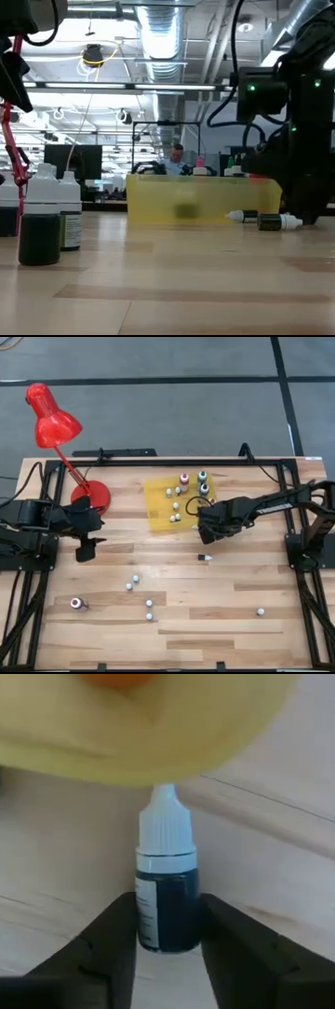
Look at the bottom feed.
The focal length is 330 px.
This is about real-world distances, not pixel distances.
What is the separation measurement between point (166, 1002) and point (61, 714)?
92mm

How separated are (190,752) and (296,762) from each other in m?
0.033

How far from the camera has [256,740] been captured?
3.84 inches

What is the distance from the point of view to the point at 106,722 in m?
0.086

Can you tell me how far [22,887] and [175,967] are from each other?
5.4 cm

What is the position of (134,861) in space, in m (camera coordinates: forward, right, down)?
(0.098, -0.010, 0.006)

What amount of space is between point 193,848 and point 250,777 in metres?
0.028

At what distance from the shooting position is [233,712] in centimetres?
9.2

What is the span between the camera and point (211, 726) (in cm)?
9.2

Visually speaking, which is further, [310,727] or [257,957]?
[310,727]

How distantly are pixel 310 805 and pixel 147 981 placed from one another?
74 mm

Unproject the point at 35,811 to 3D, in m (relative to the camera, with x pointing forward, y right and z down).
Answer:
(0.090, -0.037, -0.008)

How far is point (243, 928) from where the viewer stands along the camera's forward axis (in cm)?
8.0

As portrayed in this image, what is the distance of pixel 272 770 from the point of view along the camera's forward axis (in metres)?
0.100

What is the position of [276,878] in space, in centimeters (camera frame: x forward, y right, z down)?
(10.6, 3.3, 1.2)

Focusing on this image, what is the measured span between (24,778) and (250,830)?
0.219 ft

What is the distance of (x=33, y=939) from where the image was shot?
9.6cm

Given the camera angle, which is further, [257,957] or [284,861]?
[284,861]

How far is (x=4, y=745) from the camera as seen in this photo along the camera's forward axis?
0.269 ft

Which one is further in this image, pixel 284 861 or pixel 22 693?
pixel 284 861

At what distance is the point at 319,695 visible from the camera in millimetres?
98
